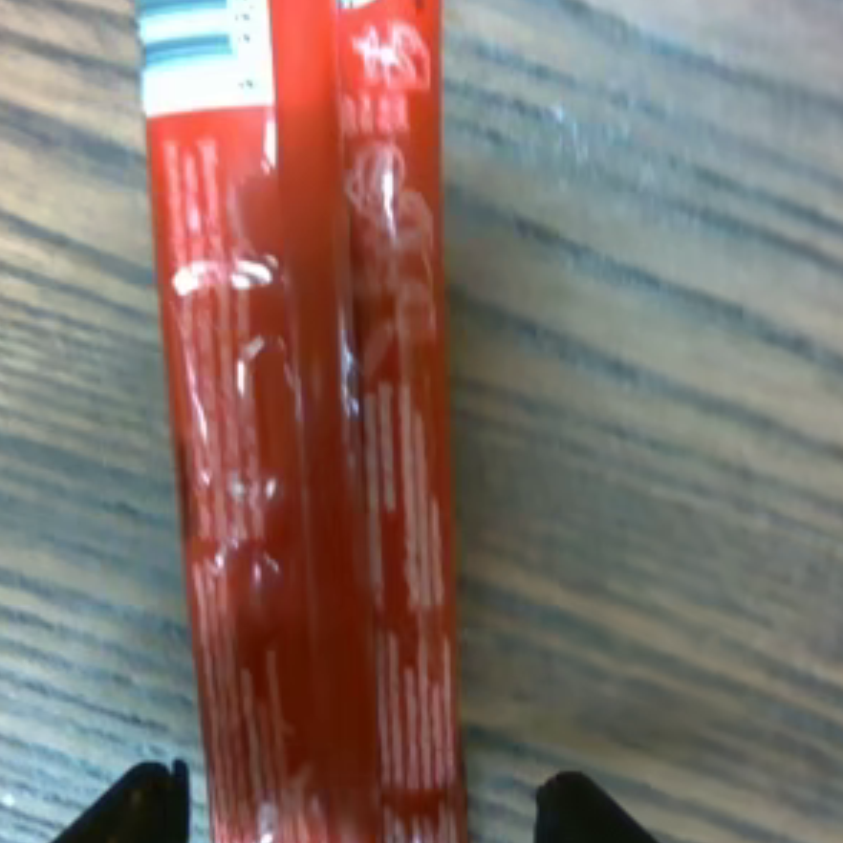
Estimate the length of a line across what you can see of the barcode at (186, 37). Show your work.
Actual span: about 1.2 cm
Edges: (142, 40), (268, 32)
Span in pixels = sqrt((268 - 142)^2 + (40 - 32)^2) = 126 px
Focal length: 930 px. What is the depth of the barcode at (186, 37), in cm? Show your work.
Distance from the camera = focal length * actual span / span in pixels = 930 * 1.2 / 126 = 8.9 cm
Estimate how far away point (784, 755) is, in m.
0.109
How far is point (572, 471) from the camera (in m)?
0.104
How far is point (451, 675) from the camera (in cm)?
9.8
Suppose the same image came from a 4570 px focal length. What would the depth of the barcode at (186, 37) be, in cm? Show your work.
Distance from the camera = focal length * actual span / span in pixels = 4570 * 1.2 / 126 = 43.5 cm
